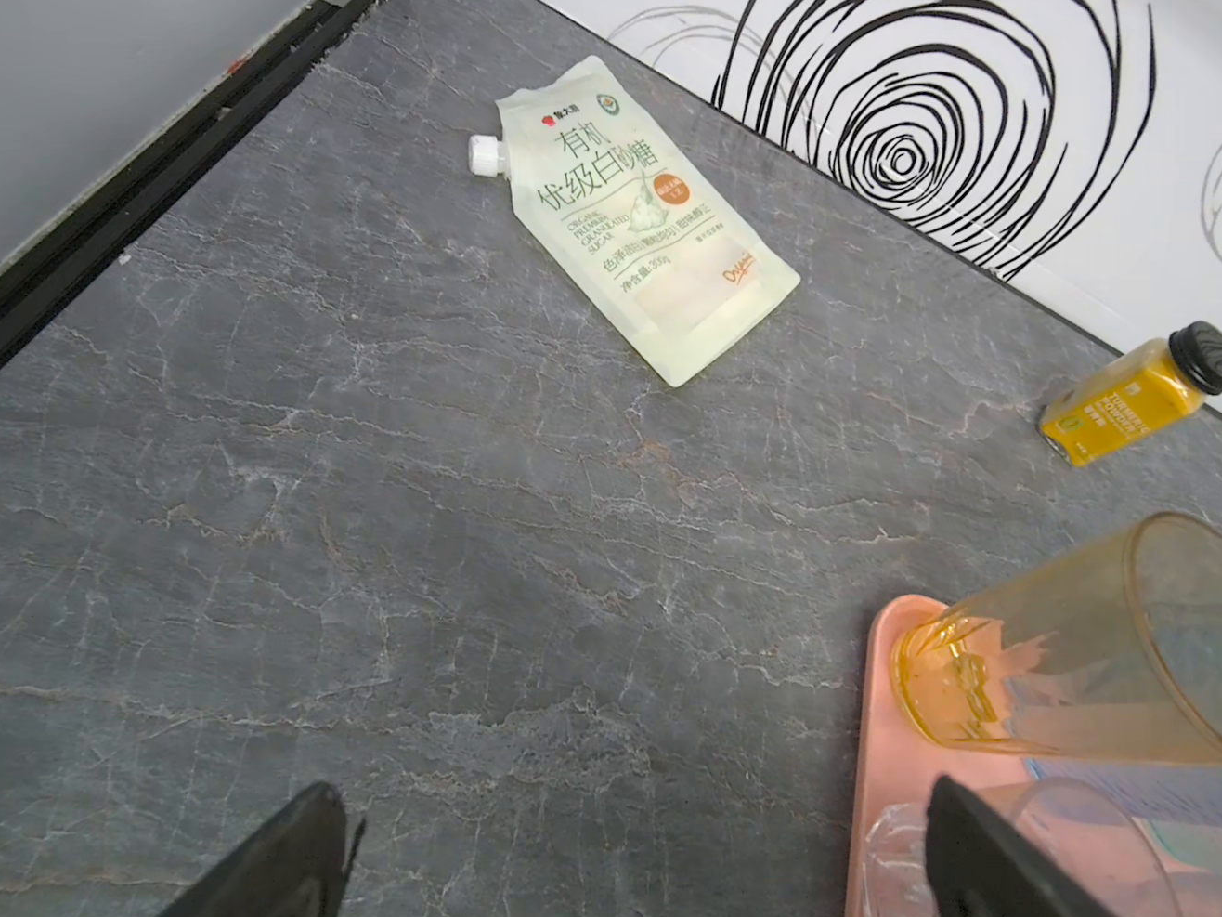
Sweeping your gaze down the frame from its upper edge, which would you notice first, the pale pouch or the yellow bottle at (x=1161, y=381)?
The pale pouch

If a horizontal line swept up the image from its bottom edge, which would it touch first, the pale pouch or the yellow bottle at (x=1161, y=381)?
The yellow bottle

Would nudging the pale pouch leftward in the camera's view give it more room from the yellow bottle at (x=1161, y=381)?
Yes

For a person standing opposite the camera and facing it, which side of the yellow bottle at (x=1161, y=381) is the pale pouch on from their point of view, right or left?
Right

